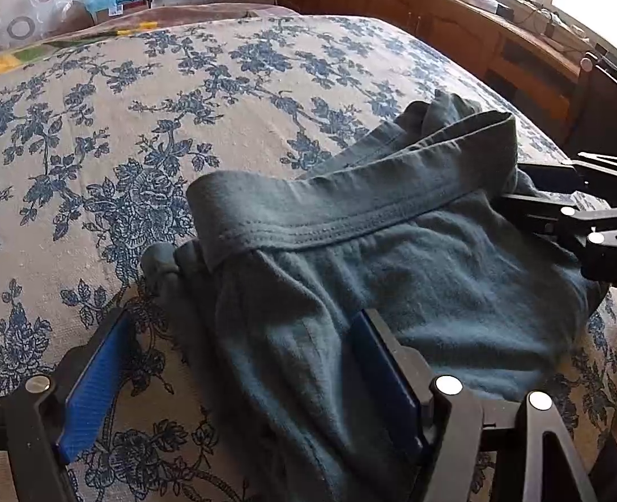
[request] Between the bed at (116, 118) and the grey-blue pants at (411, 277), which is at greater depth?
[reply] The bed
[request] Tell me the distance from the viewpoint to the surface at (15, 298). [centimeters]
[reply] About 10.5 cm
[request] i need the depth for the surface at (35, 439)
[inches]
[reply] About 1.8 in
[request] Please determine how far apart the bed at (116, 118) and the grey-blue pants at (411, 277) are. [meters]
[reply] About 0.187 m
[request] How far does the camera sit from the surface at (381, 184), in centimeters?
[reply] About 14.1 cm
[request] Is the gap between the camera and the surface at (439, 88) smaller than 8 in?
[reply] No
